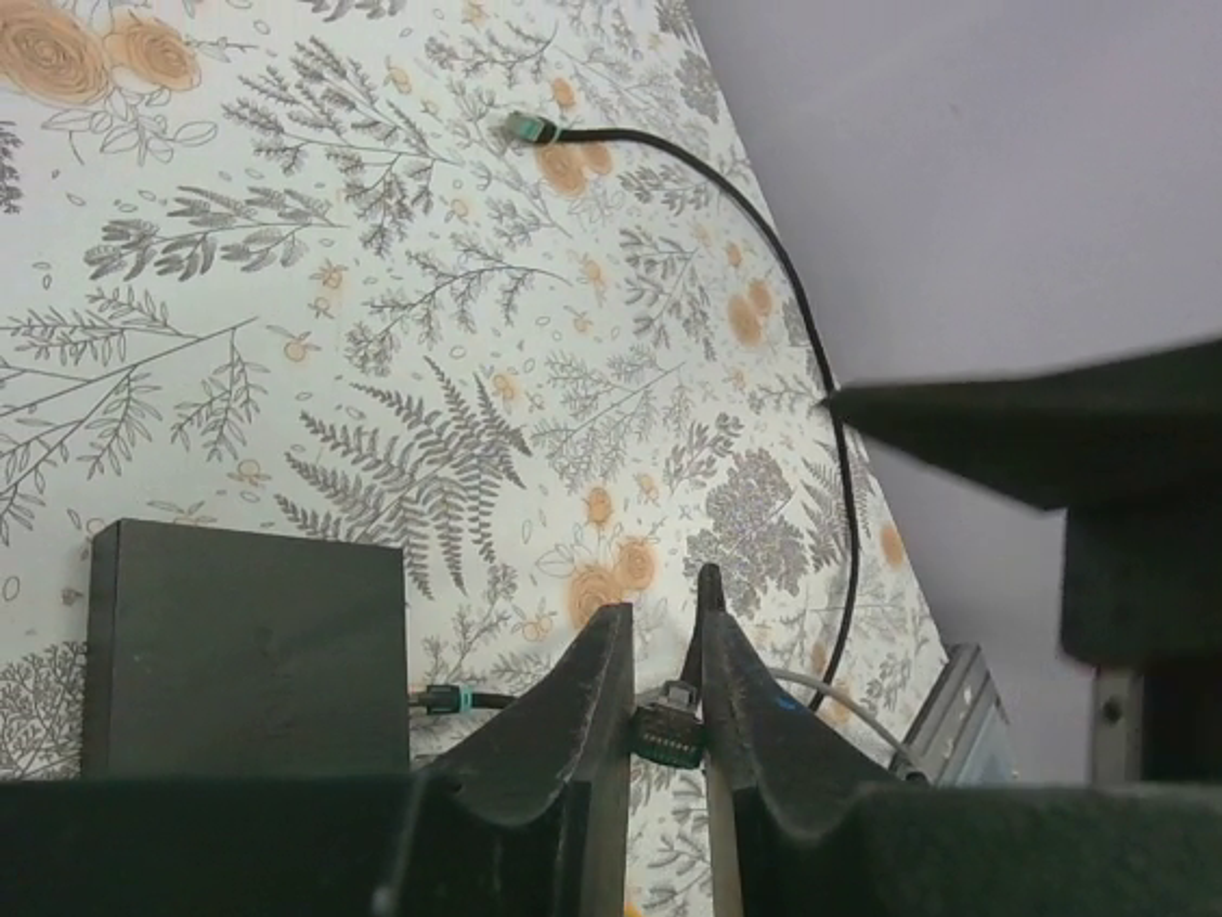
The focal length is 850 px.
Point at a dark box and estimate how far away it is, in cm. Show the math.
Location: (243, 651)
Edge pixels: (89, 648), (404, 648)
Size in pixels = 404 - 89 = 315 px
True size ≈ 10.0 cm
Depth = focal length · true size / size in pixels = 850 · 10.0 / 315 = 27.0 cm
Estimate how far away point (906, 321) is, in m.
0.720
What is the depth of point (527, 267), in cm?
46.1
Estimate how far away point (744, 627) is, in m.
0.538
